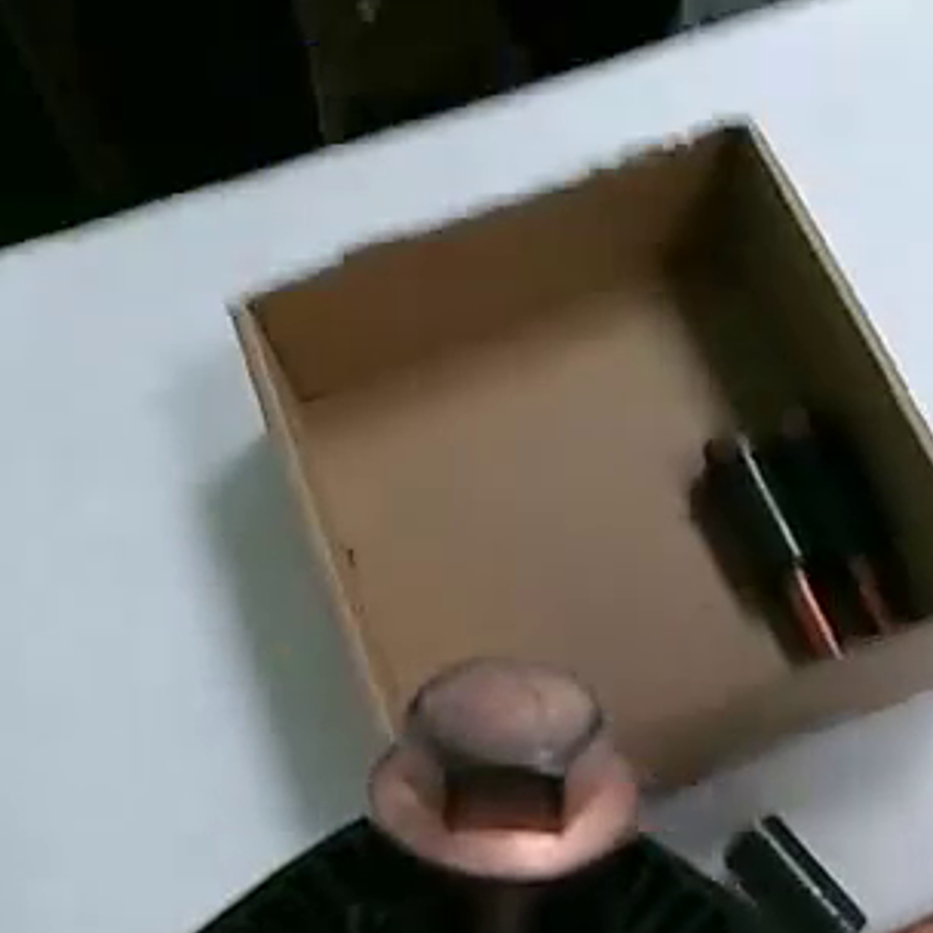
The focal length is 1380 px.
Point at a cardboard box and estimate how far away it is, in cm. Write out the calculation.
Location: (492, 391)
Edges: (523, 202), (733, 756)
Size in pixels = √((733 - 523)² + (756 - 202)²) = 592 px
True size ≈ 16.1 cm
Distance = focal length · true size / size in pixels = 1380 · 16.1 / 592 = 37.5 cm
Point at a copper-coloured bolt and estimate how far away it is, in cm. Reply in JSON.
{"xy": [492, 805], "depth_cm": 12.2}
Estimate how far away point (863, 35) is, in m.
0.448
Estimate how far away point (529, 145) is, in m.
0.445
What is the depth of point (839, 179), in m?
0.429
